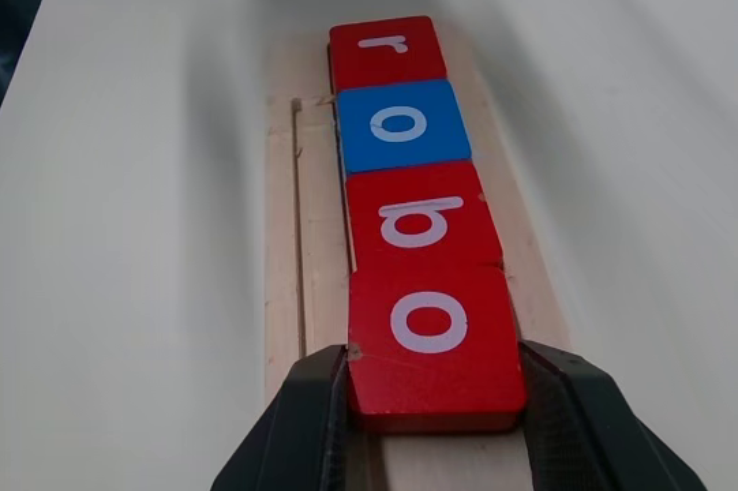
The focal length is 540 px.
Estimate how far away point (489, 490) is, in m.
0.092
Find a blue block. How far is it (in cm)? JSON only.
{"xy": [399, 126], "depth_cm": 12.8}
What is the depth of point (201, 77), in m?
0.177
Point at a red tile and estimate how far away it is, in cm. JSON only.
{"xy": [379, 52], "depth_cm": 15.3}
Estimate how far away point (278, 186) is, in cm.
14.2
